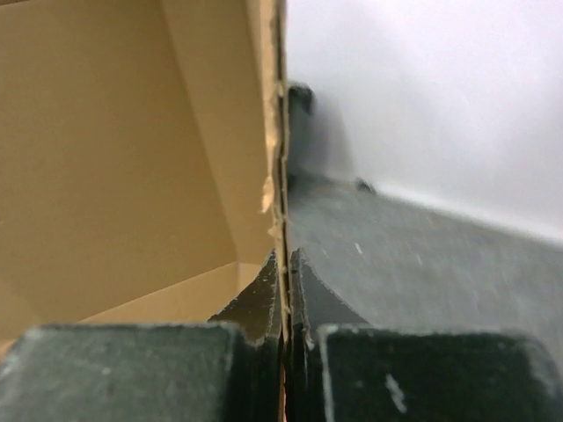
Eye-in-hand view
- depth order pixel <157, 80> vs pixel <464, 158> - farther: Pixel <464, 158>
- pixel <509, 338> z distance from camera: 33 mm
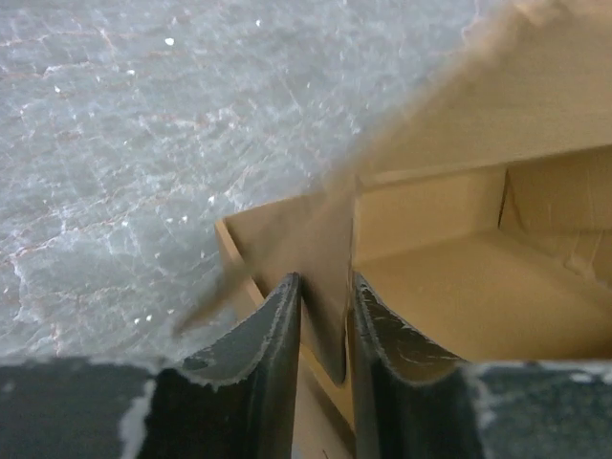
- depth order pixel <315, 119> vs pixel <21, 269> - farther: Pixel <315, 119>
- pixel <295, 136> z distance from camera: 374 mm
